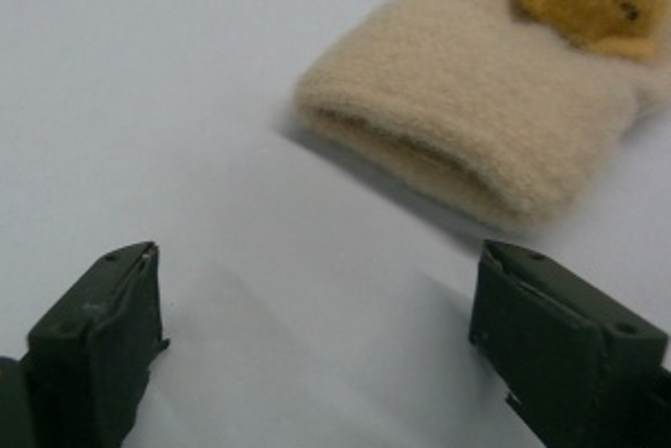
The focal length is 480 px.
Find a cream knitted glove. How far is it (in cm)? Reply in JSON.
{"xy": [487, 110], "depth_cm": 10.7}
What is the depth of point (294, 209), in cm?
12.9
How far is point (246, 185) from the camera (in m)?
0.13
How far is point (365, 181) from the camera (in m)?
0.13
